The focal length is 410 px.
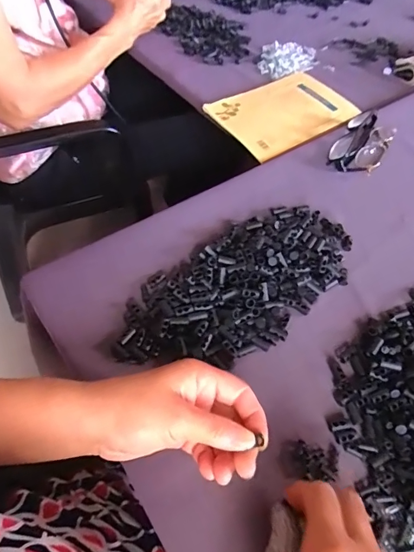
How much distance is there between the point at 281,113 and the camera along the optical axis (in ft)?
2.043

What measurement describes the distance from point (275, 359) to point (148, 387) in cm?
14.4

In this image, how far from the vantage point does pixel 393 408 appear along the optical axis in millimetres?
350

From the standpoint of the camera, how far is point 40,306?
1.305 ft

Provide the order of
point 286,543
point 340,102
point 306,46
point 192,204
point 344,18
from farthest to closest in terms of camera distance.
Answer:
point 344,18
point 306,46
point 340,102
point 192,204
point 286,543

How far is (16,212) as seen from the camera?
0.785m

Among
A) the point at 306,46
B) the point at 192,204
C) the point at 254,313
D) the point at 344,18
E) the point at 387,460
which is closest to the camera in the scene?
the point at 387,460

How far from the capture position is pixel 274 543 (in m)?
0.269

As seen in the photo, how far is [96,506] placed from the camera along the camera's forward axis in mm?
333

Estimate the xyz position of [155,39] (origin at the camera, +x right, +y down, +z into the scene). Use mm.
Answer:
(-95, -432, 746)

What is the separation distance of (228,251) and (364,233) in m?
0.182

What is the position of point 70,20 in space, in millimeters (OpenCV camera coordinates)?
(-219, -407, 651)

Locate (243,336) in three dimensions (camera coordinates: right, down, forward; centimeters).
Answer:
(3.4, 5.7, 38.3)

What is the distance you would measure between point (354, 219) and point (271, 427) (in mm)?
281

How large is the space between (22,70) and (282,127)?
36.1cm

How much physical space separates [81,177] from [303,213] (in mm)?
448

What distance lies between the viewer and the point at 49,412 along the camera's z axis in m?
0.270

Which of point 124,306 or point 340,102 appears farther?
point 340,102

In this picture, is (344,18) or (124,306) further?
(344,18)

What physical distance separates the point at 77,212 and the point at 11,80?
297mm

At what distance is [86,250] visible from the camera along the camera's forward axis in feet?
1.420

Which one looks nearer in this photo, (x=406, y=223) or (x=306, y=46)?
(x=406, y=223)

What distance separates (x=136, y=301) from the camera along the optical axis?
39.8cm
